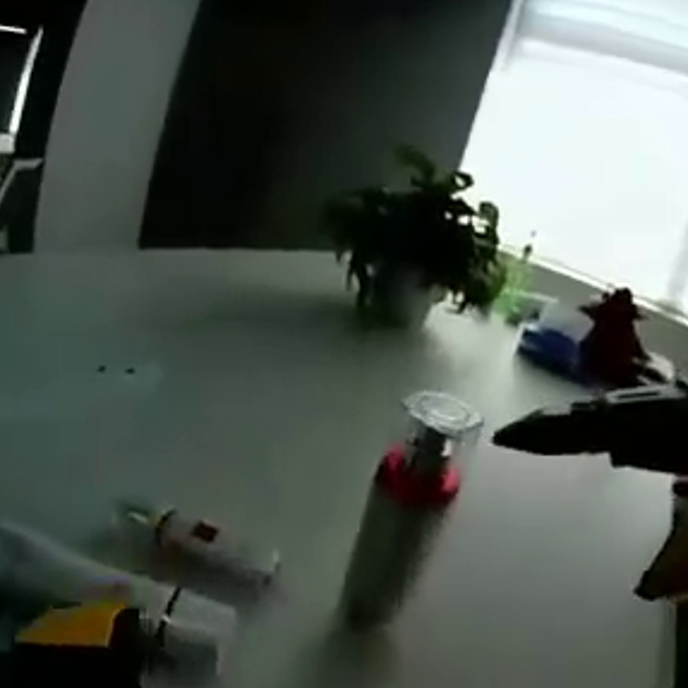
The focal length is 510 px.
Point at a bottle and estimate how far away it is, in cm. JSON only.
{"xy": [415, 485], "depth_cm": 24.7}
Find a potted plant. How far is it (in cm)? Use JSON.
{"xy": [415, 245], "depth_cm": 93.9}
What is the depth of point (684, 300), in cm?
209.9
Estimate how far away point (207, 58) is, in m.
2.787
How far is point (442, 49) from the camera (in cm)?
231.6
